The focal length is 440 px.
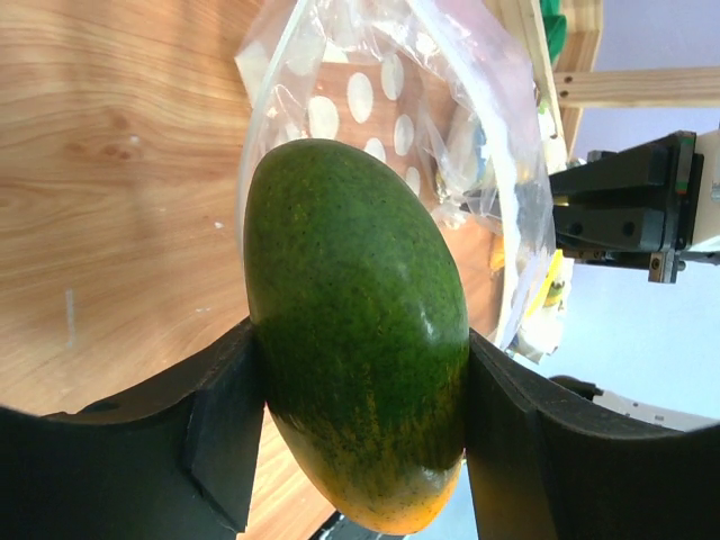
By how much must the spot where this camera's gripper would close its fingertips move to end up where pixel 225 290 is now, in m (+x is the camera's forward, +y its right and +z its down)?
(0.062, -0.067, -0.010)

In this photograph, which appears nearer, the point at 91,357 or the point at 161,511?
the point at 161,511

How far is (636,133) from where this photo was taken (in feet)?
2.255

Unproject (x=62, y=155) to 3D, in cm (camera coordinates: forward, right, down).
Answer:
(14.4, -10.1, -3.9)

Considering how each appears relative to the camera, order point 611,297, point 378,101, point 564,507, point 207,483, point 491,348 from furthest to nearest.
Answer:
1. point 611,297
2. point 378,101
3. point 491,348
4. point 207,483
5. point 564,507

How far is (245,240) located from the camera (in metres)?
0.115

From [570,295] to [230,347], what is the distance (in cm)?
80.4

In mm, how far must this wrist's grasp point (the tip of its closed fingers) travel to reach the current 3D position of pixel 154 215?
97

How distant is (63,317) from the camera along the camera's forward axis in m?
0.153

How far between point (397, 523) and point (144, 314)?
12.7cm

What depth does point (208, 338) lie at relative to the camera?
209 millimetres

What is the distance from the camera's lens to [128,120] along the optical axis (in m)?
0.159

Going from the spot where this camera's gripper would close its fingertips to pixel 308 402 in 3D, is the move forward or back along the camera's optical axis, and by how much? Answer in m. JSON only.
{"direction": "back", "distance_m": 0.043}

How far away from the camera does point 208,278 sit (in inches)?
7.96

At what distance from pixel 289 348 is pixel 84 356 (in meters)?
0.104

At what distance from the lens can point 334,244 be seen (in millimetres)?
100

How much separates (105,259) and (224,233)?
55mm

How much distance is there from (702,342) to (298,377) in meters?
0.825

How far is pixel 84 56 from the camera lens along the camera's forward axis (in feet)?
0.472

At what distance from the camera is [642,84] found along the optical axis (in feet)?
1.851

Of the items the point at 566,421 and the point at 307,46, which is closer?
the point at 566,421

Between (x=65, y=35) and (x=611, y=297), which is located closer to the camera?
(x=65, y=35)

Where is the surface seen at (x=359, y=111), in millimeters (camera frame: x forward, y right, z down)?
(272, -5, -100)

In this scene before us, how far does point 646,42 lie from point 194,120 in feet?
2.430

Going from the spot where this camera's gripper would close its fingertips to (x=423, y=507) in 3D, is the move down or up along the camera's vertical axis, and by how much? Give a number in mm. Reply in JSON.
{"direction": "down", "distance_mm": 44}

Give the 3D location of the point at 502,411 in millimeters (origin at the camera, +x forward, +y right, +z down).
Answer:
(94, 29, 30)

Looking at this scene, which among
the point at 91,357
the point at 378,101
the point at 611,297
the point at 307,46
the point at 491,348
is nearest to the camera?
the point at 491,348
